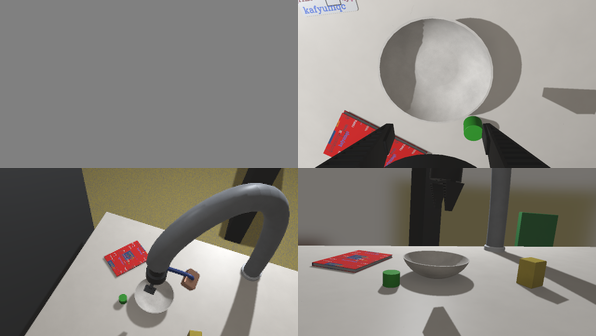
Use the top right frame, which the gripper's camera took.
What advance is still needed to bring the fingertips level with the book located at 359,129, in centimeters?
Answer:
I'd say 16.0 centimeters.
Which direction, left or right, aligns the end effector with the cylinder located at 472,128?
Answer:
The answer is right.
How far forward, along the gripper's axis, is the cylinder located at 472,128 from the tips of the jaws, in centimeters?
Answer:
Approx. 13.2 centimeters.
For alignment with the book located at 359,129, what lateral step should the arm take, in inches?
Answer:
6.3 inches to the left, approximately.
